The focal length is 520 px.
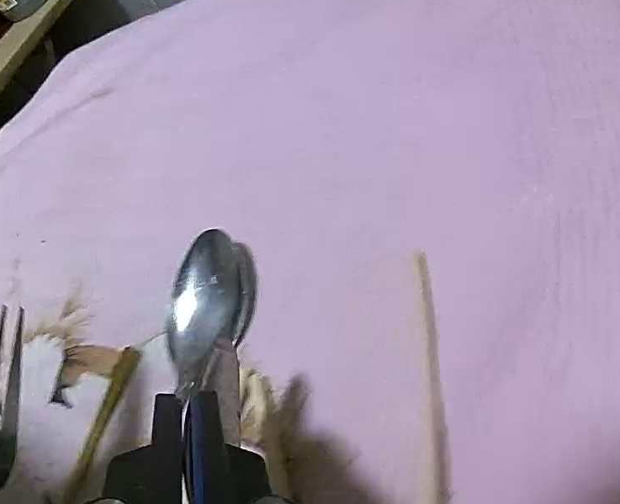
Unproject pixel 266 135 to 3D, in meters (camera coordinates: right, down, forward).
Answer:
(-0.019, -0.054, 0.234)

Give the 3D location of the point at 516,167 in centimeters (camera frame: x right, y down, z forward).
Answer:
(7.6, -3.0, 17.4)

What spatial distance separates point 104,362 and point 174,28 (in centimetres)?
23.9

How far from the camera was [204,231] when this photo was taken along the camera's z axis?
200mm

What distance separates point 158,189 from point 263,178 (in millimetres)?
60

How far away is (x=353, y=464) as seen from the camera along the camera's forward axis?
140 mm

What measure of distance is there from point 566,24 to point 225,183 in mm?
177

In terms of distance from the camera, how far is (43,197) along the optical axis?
283 millimetres

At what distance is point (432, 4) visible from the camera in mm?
238

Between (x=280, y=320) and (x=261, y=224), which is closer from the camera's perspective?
(x=280, y=320)

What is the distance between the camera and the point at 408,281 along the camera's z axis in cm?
16.8

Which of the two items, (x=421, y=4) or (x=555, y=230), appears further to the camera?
(x=421, y=4)

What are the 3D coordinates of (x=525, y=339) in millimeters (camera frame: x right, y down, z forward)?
(65, 24, 142)

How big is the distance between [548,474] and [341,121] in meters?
0.159

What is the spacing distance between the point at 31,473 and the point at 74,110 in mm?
242

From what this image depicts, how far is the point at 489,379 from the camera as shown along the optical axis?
0.459 ft

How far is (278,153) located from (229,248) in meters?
0.055

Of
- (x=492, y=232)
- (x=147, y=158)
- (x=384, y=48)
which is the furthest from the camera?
(x=147, y=158)

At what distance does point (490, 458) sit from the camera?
0.127 metres

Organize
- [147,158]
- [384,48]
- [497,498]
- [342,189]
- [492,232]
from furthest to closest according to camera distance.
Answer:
1. [147,158]
2. [384,48]
3. [342,189]
4. [492,232]
5. [497,498]

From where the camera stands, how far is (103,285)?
8.80 inches

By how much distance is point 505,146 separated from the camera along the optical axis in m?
0.180

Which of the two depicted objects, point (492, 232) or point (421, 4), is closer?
point (492, 232)
